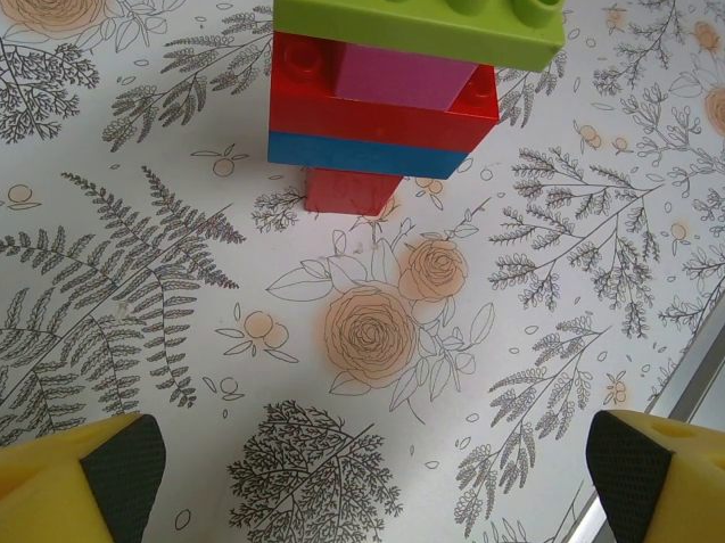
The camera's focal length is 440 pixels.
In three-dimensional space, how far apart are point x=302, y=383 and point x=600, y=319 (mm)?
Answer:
around 140 mm
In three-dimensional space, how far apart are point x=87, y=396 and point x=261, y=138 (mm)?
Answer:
around 119 mm
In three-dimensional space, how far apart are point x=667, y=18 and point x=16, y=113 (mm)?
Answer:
around 351 mm
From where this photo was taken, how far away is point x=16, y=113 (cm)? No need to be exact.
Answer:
around 17 cm
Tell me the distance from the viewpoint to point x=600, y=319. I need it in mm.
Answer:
around 204 mm
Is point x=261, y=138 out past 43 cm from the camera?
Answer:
no
